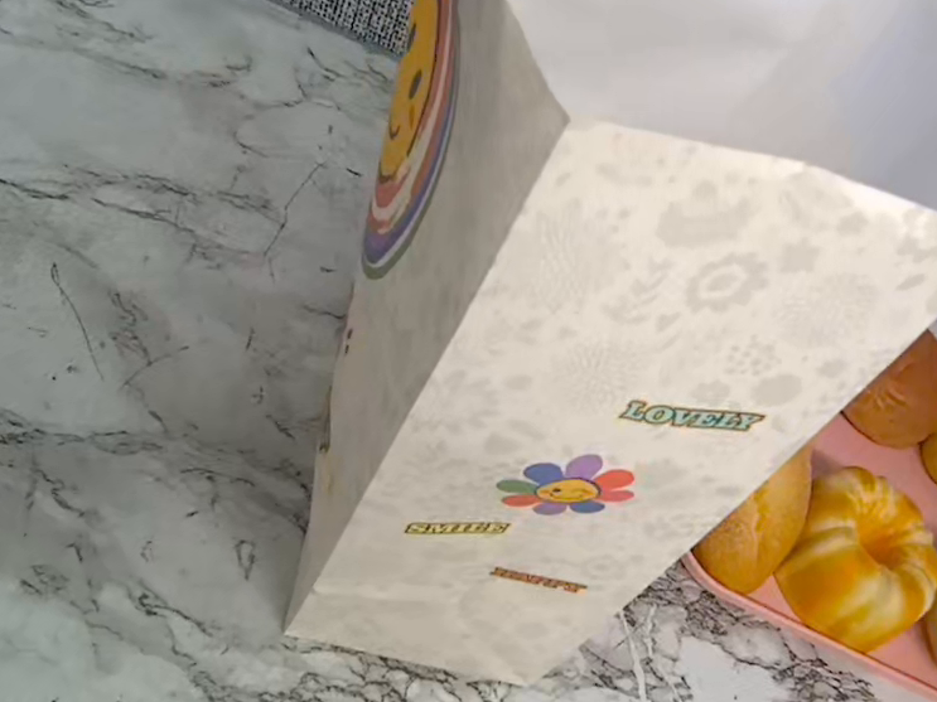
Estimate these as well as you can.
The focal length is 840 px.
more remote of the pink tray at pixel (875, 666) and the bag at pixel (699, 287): the pink tray
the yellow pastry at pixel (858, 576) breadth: 7.7 cm
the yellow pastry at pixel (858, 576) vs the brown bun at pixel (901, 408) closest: the yellow pastry
